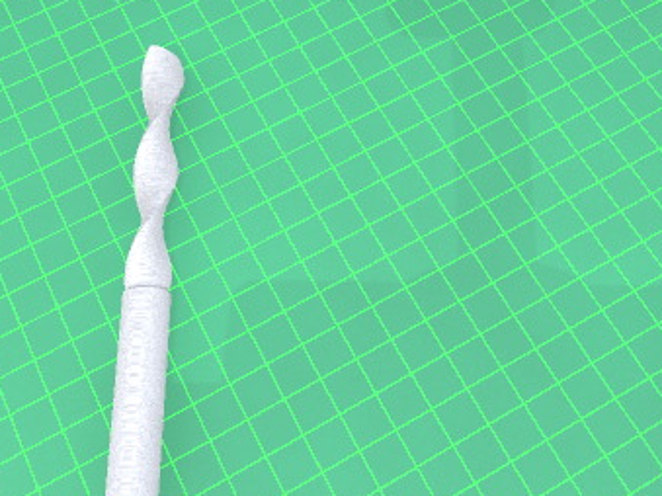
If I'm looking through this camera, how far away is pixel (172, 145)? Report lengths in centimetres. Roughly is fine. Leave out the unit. 22
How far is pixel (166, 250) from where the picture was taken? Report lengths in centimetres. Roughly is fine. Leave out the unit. 20
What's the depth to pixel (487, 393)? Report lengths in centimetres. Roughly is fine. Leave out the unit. 19
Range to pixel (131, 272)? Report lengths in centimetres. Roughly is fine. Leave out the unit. 20
